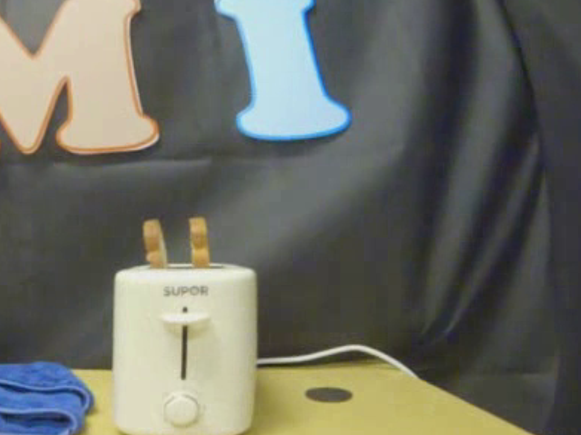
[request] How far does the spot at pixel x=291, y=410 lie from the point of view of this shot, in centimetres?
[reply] It's roughly 53.3 cm from the lens.
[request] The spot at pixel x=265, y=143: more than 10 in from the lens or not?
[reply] Yes
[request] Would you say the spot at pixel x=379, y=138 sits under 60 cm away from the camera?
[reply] No
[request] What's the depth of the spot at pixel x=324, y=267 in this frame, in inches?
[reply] It's about 29.4 in away.
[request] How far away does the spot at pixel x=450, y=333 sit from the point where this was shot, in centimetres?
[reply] The camera is 76.9 cm from the spot at pixel x=450, y=333.
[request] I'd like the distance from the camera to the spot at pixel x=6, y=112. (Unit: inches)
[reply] Around 26.0 in.
